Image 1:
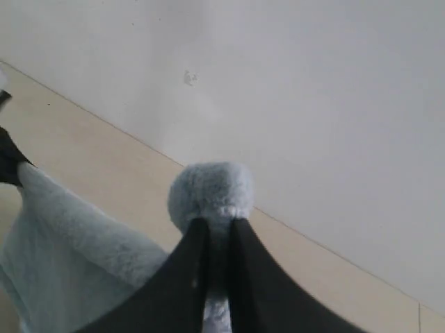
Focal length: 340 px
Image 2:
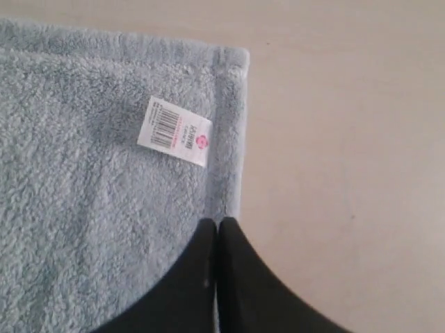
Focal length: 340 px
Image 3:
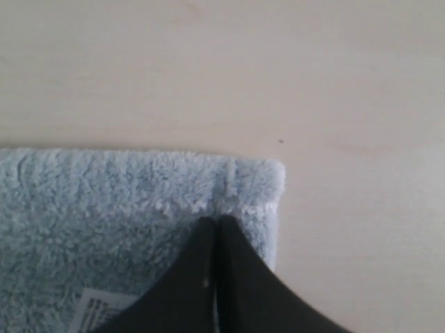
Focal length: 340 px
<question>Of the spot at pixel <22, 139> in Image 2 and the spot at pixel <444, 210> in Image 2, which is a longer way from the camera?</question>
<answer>spot at pixel <444, 210> in Image 2</answer>
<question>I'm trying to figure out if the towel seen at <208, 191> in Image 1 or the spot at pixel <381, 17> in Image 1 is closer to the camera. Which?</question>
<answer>towel seen at <208, 191> in Image 1</answer>
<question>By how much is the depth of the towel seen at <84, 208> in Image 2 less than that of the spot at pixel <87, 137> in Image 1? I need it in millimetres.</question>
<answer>649</answer>
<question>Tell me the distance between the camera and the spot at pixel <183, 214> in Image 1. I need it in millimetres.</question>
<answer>122</answer>
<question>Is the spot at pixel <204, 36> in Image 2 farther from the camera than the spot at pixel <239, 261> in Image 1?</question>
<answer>yes</answer>
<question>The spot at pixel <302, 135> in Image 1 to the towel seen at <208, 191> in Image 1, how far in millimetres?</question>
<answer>575</answer>
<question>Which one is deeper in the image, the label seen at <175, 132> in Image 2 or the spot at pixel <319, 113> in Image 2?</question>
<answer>spot at pixel <319, 113> in Image 2</answer>
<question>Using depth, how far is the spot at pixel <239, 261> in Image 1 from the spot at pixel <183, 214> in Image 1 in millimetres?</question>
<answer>38</answer>
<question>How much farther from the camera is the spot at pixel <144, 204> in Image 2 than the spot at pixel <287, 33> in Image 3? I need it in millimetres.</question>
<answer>77</answer>
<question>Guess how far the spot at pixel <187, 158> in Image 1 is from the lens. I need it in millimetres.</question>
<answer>840</answer>
